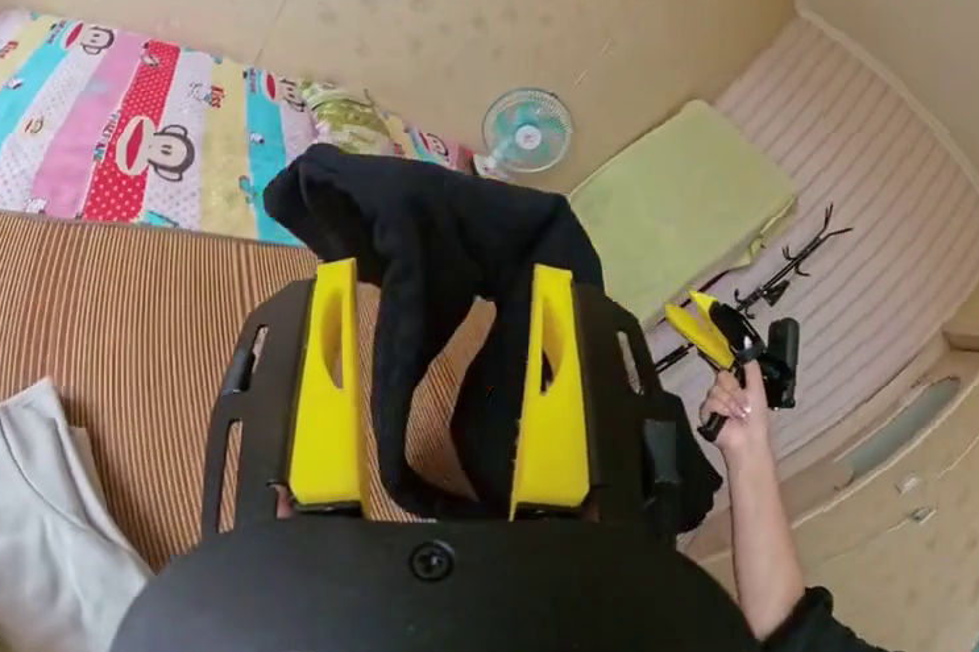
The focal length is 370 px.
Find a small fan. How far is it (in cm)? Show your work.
Pixel: (525, 129)
Edge pixels: (484, 126), (568, 143)
Span in pixels = √((568 - 484)² + (143 - 126)²) = 86 px
Physical span ≈ 31.3 cm
Distance = focal length · physical span / span in pixels = 370 · 31.3 / 86 = 134.7 cm
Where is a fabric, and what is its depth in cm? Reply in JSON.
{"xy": [692, 200], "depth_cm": 171.3}
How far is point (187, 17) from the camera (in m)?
0.72
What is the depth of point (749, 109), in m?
1.79
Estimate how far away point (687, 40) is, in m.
1.40
